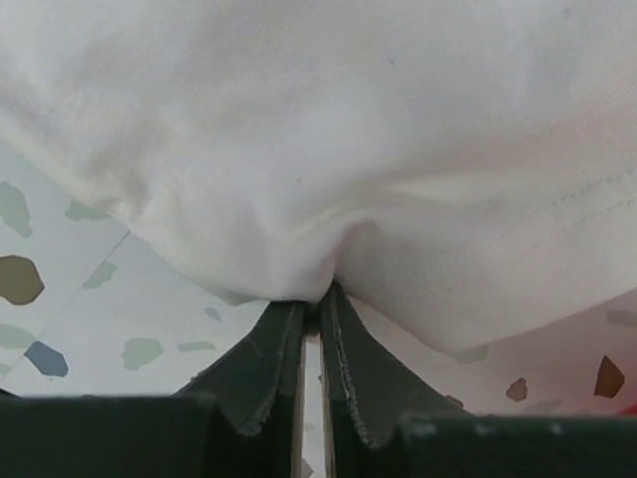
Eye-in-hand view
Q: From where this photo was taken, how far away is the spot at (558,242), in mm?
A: The depth is 133 millimeters.
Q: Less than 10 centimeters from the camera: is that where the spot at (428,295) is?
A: no
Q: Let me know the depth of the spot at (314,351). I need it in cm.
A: 9.8 centimeters, roughly.
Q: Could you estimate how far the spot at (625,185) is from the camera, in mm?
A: Looks like 125 millimeters.
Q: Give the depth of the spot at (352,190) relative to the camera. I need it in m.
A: It's roughly 0.127 meters from the lens.
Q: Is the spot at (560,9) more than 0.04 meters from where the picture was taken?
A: yes
